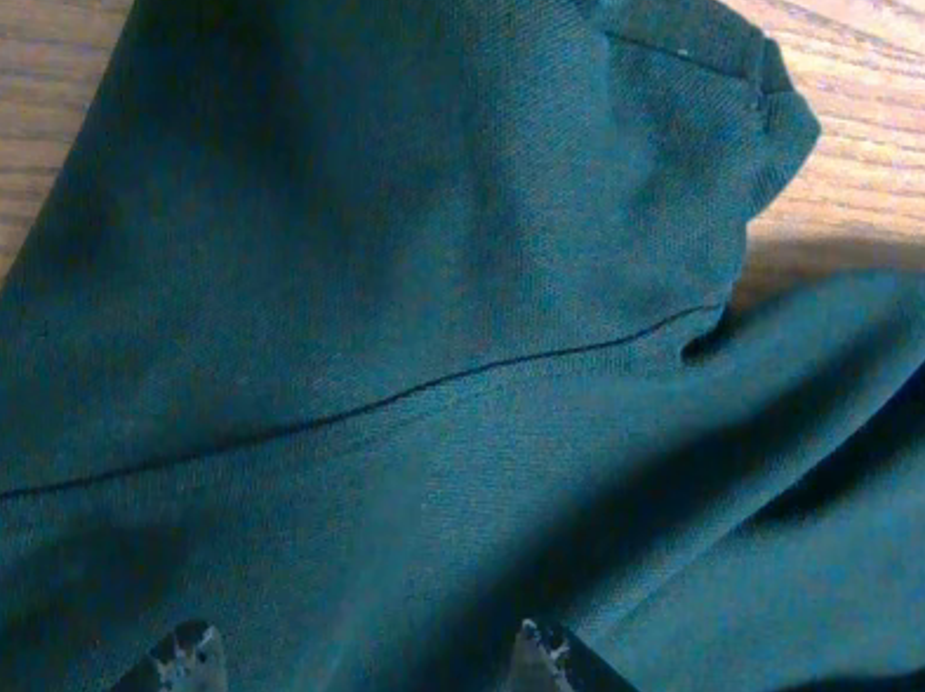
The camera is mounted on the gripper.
Distance from the jaw tips to the navy garment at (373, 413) along the approach axis?
[a] 0.07 meters [b] 0.10 meters [c] 0.04 meters [d] 0.05 meters
Answer:
[a] 0.07 meters
